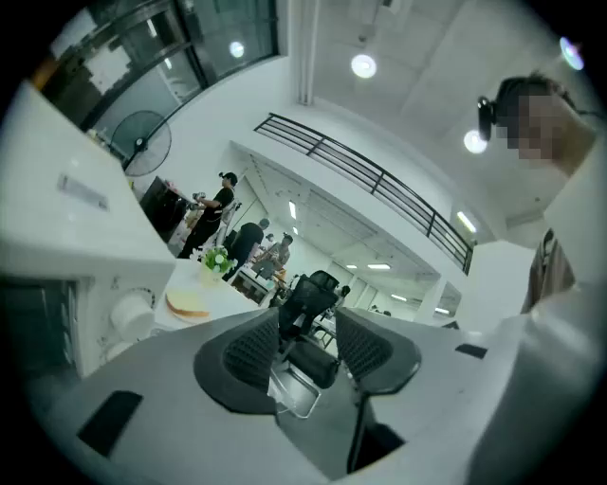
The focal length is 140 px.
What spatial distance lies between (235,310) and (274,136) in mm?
3413

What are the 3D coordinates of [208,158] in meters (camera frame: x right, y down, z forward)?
(-1.963, -1.655, 2.306)

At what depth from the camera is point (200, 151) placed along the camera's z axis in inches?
81.06

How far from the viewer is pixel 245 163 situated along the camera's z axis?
3313 millimetres

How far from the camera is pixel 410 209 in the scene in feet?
8.36

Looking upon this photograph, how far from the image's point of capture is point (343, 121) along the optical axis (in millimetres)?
2979

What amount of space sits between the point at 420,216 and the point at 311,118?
3435 millimetres

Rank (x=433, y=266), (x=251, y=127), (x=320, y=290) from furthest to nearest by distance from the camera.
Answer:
(x=251, y=127)
(x=433, y=266)
(x=320, y=290)

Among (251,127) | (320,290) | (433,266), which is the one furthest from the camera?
(251,127)

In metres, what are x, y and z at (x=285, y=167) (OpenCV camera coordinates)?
(-0.365, -1.335, 2.400)

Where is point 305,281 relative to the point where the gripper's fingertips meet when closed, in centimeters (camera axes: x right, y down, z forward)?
(-1.2, 35.5, 128.3)

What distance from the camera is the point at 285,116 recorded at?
290.4 cm

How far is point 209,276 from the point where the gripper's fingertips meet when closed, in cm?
63.6

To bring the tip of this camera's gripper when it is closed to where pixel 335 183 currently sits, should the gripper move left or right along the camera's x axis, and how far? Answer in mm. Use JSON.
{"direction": "right", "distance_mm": 497}

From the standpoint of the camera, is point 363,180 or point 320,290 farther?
point 363,180

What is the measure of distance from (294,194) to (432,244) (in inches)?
134.82

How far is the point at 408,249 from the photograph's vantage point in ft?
7.43

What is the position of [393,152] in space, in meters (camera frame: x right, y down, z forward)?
(2.121, -2.181, 2.852)

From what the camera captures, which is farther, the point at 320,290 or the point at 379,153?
the point at 379,153

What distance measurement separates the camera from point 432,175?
2.80 meters

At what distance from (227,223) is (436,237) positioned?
155.79 inches

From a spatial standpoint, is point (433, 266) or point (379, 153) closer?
point (433, 266)

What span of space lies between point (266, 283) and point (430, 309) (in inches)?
119.61

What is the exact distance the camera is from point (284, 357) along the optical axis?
0.87 meters

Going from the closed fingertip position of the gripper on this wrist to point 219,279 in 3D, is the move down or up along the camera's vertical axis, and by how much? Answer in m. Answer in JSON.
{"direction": "down", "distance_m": 0.134}

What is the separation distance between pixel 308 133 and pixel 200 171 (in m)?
2.46

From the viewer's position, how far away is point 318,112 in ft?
9.92
